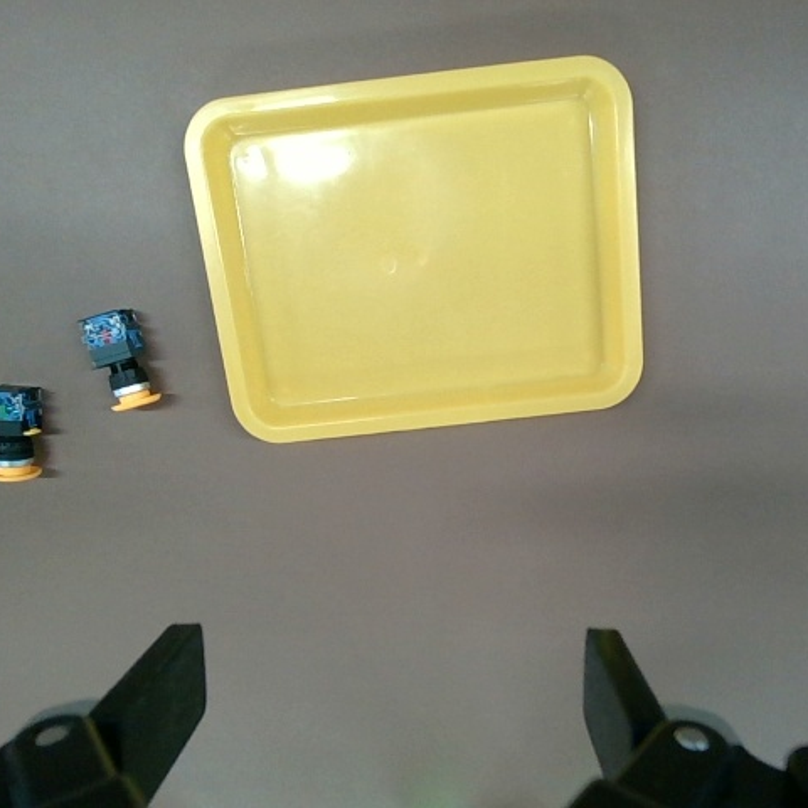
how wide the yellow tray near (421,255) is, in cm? I'd put it at 33.3 centimetres.
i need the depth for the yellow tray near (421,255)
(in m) Maybe 0.526 metres.
